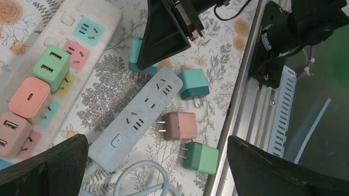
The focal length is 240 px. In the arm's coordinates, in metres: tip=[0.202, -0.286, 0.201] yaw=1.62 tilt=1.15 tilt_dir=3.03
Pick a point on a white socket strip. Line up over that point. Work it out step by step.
White socket strip: at (93, 2)
Going straight down, the gripper lands at: (113, 155)
Offset right in the picture ≈ -0.040 m
Offset up in the picture ≈ 0.215 m
Picture right, in the arm's axes = (cos(yaw), sin(yaw)) = (cos(1.62), sin(1.62)) = (-0.049, 0.999)
Picture up, in the arm's axes = (-sin(yaw), cos(yaw)) = (-0.999, -0.049)
Move = offset right × picture right + offset up × picture up = -0.040 × (-0.049, 0.999) + 0.215 × (-0.999, -0.049) = (-0.213, -0.050) m
New position = tip + move = (0.202, -0.286) + (-0.213, -0.050) = (-0.011, -0.336) m
Length of the move = √((-0.213)² + (-0.050)²) = 0.219 m
Lined up before moving (within 0.02 m)? 0.219 ≥ 0.02, so no
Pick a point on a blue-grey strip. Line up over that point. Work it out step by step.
Blue-grey strip: at (138, 116)
Going straight down, the gripper lands at: (113, 155)
Offset right in the picture ≈ 0.033 m
Offset up in the picture ≈ 0.054 m
Picture right, in the arm's axes = (cos(yaw), sin(yaw)) = (cos(1.62), sin(1.62)) = (-0.049, 0.999)
Picture up, in the arm's axes = (-sin(yaw), cos(yaw)) = (-0.999, -0.049)
Move = offset right × picture right + offset up × picture up = 0.033 × (-0.049, 0.999) + 0.054 × (-0.999, -0.049) = (-0.056, 0.030) m
New position = tip + move = (0.202, -0.286) + (-0.056, 0.030) = (0.146, -0.256) m
Length of the move = √((-0.056)² + 0.030²) = 0.064 m
Lined up before moving (within 0.02 m)? 0.064 ≥ 0.02, so no
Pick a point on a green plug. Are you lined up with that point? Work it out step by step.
Green plug: at (52, 67)
Going straight down, the gripper lands at: (113, 155)
Offset right in the picture ≈ -0.079 m
Offset up in the picture ≈ 0.088 m
Picture right, in the arm's axes = (cos(yaw), sin(yaw)) = (cos(1.62), sin(1.62)) = (-0.049, 0.999)
Picture up, in the arm's axes = (-sin(yaw), cos(yaw)) = (-0.999, -0.049)
Move = offset right × picture right + offset up × picture up = -0.079 × (-0.049, 0.999) + 0.088 × (-0.999, -0.049) = (-0.084, -0.083) m
New position = tip + move = (0.202, -0.286) + (-0.084, -0.083) = (0.118, -0.369) m
Length of the move = √((-0.084)² + (-0.083)²) = 0.118 m
Lined up (within 0.02 m)? 0.118 ≥ 0.02, so no
